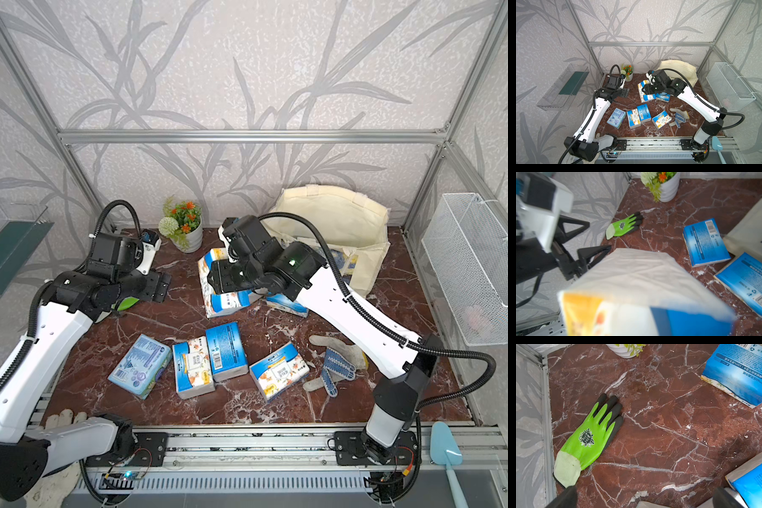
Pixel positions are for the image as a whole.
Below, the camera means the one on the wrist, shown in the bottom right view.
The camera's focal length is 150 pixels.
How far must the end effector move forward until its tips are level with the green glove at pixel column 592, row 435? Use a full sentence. The along-axis distance from the fingertips to the green glove at pixel column 592, row 435 works out to 0.243 m.
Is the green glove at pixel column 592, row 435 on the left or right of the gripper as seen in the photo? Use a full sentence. To center on the green glove at pixel column 592, row 435, the arm must translate left.
